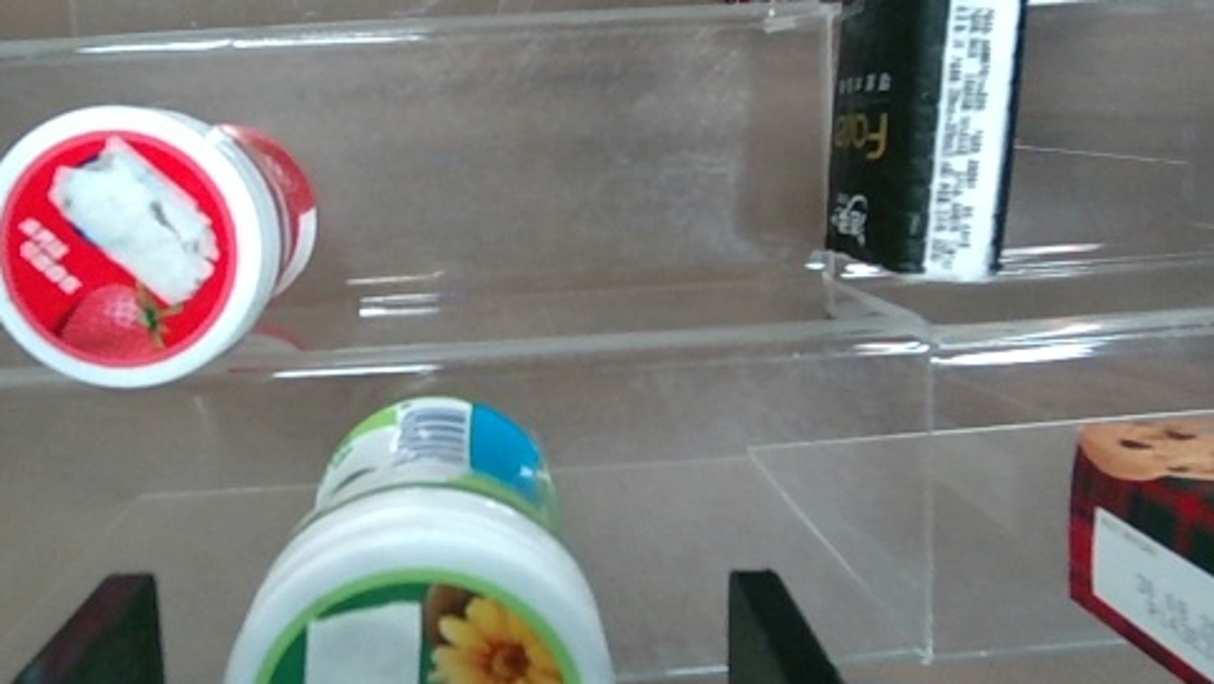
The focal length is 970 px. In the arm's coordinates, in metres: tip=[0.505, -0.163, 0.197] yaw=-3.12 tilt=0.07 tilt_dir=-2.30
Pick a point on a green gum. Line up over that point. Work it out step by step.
Green gum: at (423, 670)
Where the gripper would land: (448, 585)
Offset right in the picture: about -0.003 m
Offset up in the picture: about 0.000 m
Picture right, in the arm's axes = (cos(yaw), sin(yaw)) = (cos(-3.12), sin(-3.12)) = (-1.000, -0.022)
Picture up, in the arm's axes = (-sin(yaw), cos(yaw)) = (0.022, -1.000)
Move = offset right * picture right + offset up * picture up = -0.003 * (-1.000, -0.022) + 0.000 * (0.022, -1.000) = (0.003, 0.000) m
Goal = tip + move = (0.505, -0.163) + (0.003, 0.000) = (0.508, -0.163) m
Length of the move = sqrt(0.003^2 + 0.000^2) = 0.003 m
Lined up already (within 0.02 m)? 0.003 < 0.02, so yes
